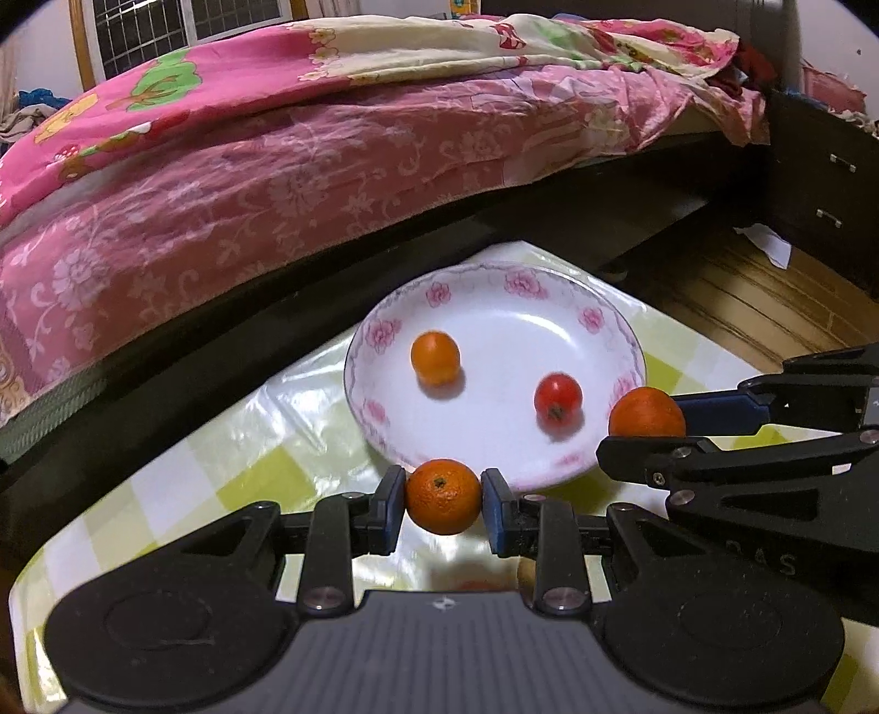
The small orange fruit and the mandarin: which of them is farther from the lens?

the small orange fruit

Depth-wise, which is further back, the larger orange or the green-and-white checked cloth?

the green-and-white checked cloth

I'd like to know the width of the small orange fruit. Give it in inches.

approx. 1.2 in

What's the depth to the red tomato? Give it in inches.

approx. 8.8 in

